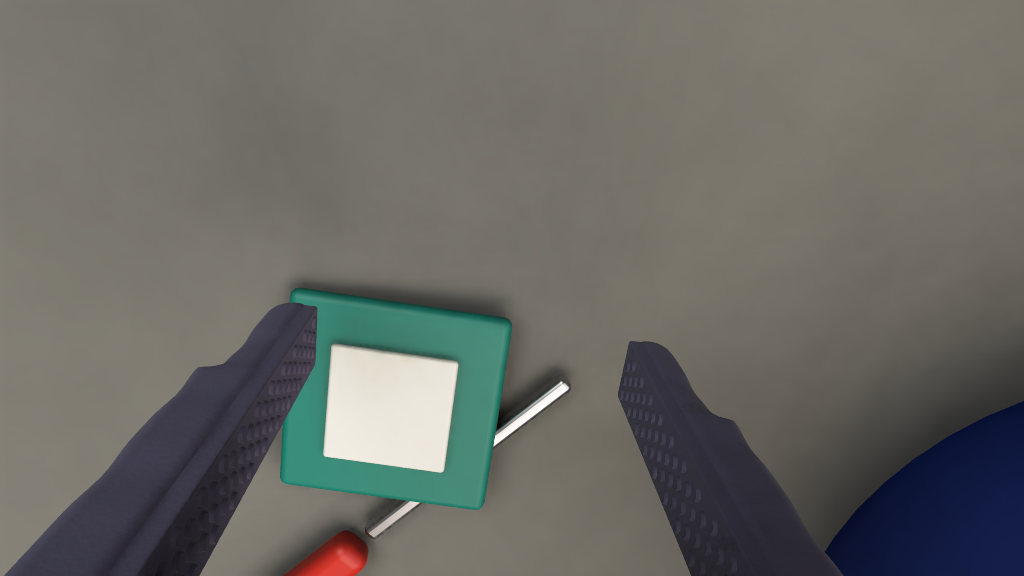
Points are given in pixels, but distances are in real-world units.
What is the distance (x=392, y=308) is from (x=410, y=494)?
66mm

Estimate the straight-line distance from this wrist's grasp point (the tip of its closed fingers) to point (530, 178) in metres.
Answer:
0.06

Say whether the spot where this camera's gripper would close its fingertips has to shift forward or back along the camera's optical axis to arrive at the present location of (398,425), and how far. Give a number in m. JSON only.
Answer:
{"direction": "forward", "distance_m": 0.036}

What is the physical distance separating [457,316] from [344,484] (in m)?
0.07

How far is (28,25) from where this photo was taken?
0.562 ft

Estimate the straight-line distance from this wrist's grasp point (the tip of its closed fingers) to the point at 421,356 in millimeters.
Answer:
36

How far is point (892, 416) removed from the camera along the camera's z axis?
226 millimetres

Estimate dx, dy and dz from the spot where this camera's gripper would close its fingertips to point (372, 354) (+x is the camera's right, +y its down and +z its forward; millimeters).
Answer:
(-33, 4, 30)

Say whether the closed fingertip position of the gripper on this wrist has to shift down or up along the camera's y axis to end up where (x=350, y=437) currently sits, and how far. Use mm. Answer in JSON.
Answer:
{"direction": "down", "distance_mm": 31}

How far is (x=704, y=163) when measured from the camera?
0.19 meters

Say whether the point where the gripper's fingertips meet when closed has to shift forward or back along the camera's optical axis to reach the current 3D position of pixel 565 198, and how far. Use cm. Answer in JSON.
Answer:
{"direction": "forward", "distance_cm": 2.7}

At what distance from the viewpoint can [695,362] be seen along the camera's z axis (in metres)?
0.21

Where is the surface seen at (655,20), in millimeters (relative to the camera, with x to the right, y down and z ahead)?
(40, -75, 178)

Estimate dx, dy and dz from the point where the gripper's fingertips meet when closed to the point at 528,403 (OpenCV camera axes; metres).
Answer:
(0.016, 0.022, 0.044)

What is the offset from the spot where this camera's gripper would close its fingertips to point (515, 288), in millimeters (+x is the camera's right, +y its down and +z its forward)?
(11, -17, 36)

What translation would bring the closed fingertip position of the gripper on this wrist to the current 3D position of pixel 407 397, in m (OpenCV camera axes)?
(-0.023, 0.018, 0.033)

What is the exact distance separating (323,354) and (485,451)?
61 mm

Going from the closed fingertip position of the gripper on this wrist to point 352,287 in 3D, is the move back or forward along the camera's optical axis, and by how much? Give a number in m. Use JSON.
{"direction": "forward", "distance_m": 0.034}

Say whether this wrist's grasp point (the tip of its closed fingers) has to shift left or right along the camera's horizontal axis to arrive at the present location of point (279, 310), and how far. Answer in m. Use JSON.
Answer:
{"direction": "left", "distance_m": 0.046}

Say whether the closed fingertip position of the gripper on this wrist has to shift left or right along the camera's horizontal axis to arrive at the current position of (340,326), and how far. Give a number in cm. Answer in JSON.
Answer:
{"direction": "left", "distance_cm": 4.3}
